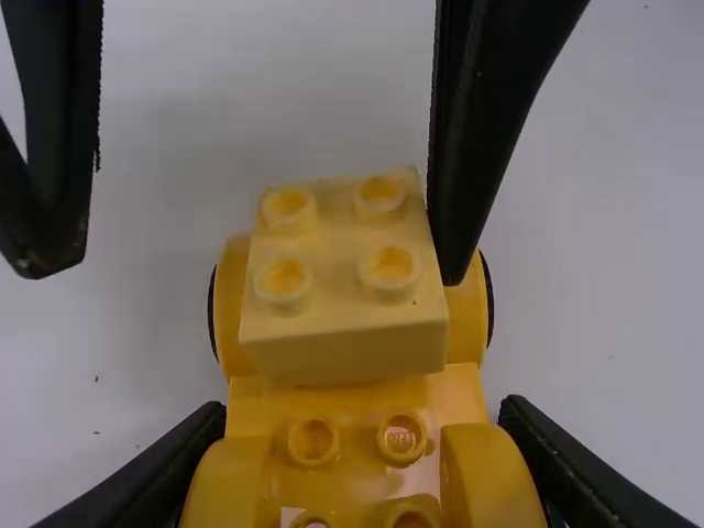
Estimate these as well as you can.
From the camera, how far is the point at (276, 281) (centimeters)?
approx. 6.9 centimeters
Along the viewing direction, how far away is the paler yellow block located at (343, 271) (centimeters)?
approx. 7.0 centimeters
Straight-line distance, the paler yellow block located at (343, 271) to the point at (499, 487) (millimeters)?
approx. 41 millimeters
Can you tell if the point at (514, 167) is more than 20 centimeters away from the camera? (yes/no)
no
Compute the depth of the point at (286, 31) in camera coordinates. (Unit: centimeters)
approx. 19.0 centimeters
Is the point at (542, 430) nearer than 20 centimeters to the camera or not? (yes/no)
yes
